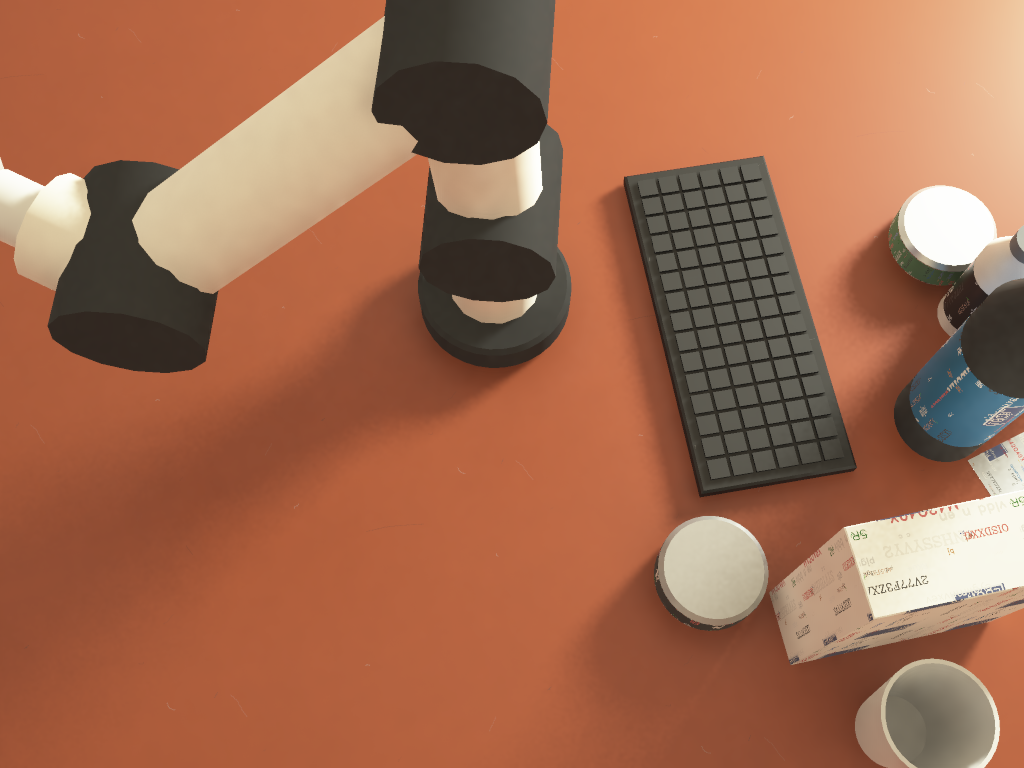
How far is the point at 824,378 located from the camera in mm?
934

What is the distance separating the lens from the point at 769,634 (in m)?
0.871

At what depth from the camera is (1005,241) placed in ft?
2.846

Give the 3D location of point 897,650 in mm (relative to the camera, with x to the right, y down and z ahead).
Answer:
(300, 207, 867)

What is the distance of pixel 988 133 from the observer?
1038mm

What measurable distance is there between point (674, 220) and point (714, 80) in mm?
169

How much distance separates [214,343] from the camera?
0.960 metres

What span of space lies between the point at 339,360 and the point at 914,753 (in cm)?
55.2

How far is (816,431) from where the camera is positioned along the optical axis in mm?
915

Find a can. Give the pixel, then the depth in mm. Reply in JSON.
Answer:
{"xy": [940, 234], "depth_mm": 960}

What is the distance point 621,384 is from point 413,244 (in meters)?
0.225

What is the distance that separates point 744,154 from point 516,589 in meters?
0.455

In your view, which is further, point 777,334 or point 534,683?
point 777,334

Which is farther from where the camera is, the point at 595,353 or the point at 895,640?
the point at 595,353

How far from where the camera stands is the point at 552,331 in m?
0.931

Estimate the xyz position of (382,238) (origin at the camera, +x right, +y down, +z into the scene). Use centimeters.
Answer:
(-11.6, -13.0, 99.7)

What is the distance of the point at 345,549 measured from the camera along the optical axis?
0.895m

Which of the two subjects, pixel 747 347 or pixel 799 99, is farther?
pixel 799 99
